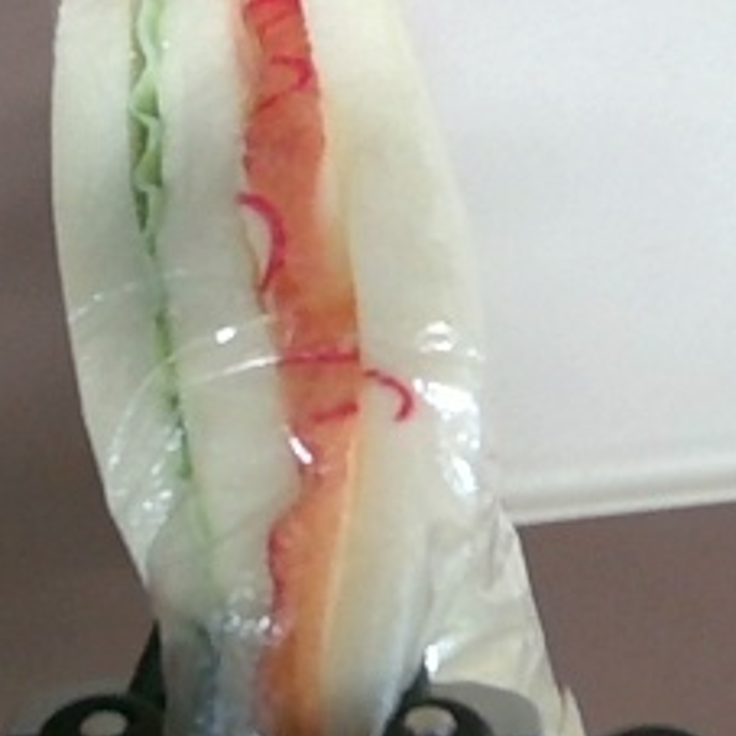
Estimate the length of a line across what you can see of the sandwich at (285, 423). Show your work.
Actual span ≈ 4.6 cm
Opposite edges: (94, 452), (482, 395)
Apparent span = sqrt((482 - 94)^2 + (452 - 395)^2) = 392 px
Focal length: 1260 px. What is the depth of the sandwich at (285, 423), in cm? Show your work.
Distance = focal length * actual span / apparent span = 1260 * 4.6 / 392 = 14.8 cm
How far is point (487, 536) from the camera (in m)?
0.139
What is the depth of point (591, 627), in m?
0.440
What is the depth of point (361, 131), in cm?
15.9
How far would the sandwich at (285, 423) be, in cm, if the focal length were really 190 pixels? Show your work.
Distance = focal length * actual span / apparent span = 190 * 4.6 / 392 = 2.2 cm
